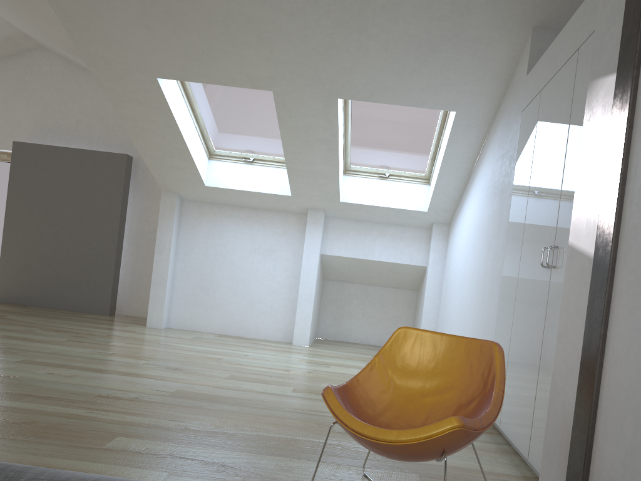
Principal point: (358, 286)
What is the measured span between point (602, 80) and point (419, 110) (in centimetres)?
359

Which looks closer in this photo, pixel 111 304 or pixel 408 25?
pixel 408 25

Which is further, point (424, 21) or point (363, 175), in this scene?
point (363, 175)

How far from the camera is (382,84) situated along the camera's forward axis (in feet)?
15.4

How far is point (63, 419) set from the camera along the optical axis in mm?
2919

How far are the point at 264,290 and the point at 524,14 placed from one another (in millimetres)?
4444

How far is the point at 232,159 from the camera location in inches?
263

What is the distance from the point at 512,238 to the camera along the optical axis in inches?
151

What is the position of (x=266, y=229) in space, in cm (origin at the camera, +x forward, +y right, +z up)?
(709, -118, 73)

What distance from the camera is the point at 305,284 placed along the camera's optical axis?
692 centimetres

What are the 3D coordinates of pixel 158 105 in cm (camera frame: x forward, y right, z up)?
(534, -193, 174)

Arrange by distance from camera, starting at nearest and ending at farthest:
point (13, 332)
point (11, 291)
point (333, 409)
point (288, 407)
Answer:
1. point (333, 409)
2. point (288, 407)
3. point (13, 332)
4. point (11, 291)

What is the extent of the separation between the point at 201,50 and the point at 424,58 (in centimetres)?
184

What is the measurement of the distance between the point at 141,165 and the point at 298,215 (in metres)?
2.65

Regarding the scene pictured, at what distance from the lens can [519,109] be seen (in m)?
4.08

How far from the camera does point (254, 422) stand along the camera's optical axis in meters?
3.29

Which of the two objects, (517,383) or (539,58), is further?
(539,58)

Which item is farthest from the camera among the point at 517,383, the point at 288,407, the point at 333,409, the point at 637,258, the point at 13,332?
the point at 13,332

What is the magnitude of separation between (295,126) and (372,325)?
11.1 ft

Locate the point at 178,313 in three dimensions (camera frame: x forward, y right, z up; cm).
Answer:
(713, -231, -34)

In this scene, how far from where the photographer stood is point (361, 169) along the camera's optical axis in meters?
6.63

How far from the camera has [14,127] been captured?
800 centimetres

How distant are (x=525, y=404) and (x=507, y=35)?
8.80ft
